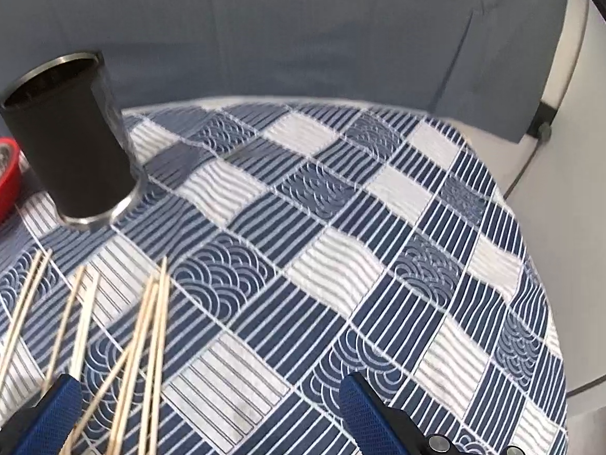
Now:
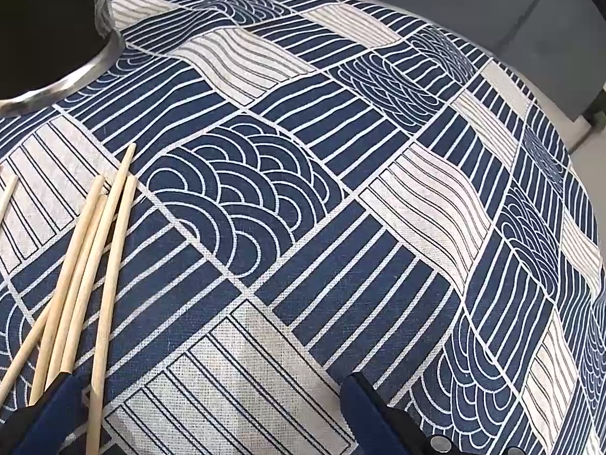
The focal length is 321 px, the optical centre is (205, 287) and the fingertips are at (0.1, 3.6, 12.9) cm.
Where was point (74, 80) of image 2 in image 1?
[121, 208]
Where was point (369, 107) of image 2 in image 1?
[299, 210]
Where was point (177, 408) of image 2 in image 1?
[196, 383]
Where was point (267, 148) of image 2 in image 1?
[234, 253]
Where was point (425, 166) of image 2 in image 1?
[332, 244]
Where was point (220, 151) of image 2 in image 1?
[210, 257]
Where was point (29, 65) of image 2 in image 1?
[90, 196]
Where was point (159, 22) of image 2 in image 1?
[167, 156]
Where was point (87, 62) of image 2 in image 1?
[127, 195]
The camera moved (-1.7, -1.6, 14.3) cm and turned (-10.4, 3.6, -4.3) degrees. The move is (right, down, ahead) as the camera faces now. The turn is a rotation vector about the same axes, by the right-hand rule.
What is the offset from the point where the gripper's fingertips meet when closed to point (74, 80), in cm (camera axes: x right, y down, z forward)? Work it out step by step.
Same point in image 1: (121, 208)
Lens distortion: too large to triangulate
Depth: about 16.1 cm
Right of the camera: about -8.5 cm
Down from the camera: about -13.2 cm
From the fingertips = (right, down, depth) - fingertips = (-8.5, -13.2, 16.1) - (0.1, 3.6, 12.9) = (-8.6, -16.8, 3.2) cm
If I closed now, would that point be between the fingertips? no
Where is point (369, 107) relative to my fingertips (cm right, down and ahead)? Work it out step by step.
Same point in image 1: (299, 210)
Lens distortion: too large to triangulate
Depth: about 15.7 cm
Right of the camera: about 10.1 cm
Down from the camera: about -11.2 cm
From the fingertips = (right, down, depth) - fingertips = (10.1, -11.2, 15.7) - (0.1, 3.6, 12.9) = (10.0, -14.8, 2.8) cm
If I closed now, would that point be between the fingertips? no
